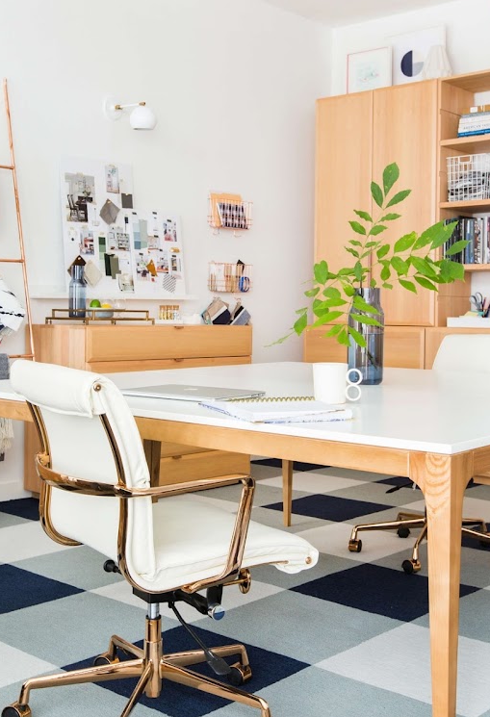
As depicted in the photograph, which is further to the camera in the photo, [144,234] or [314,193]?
[314,193]

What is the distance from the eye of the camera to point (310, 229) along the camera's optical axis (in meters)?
6.35

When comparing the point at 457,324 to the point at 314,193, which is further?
the point at 314,193

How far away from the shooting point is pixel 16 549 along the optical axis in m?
3.60

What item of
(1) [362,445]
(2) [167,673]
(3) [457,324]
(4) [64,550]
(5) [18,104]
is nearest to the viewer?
(1) [362,445]

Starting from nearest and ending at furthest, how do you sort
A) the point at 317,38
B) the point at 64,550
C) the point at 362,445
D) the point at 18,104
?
the point at 362,445 → the point at 64,550 → the point at 18,104 → the point at 317,38

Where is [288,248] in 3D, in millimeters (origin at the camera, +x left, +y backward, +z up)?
(-304, -6155, 771)

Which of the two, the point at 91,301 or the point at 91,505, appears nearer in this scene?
the point at 91,505

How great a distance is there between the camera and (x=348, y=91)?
6.18 metres

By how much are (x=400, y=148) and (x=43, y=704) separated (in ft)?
13.9

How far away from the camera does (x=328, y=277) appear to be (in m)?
2.76

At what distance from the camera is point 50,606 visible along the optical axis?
288 centimetres

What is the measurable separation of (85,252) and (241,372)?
70.9 inches

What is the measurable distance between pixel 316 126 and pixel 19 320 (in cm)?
271

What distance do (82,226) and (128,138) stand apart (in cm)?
66

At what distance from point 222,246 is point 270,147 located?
850 millimetres

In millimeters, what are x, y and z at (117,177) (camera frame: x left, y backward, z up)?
(721, -4934, 1026)

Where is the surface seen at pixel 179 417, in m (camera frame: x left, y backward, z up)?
(0.15, -2.05, -0.14)

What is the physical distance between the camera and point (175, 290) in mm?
5252

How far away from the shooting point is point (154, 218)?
16.9ft

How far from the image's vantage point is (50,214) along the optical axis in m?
4.63

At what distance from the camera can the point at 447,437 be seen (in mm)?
1693

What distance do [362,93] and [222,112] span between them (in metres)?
0.92
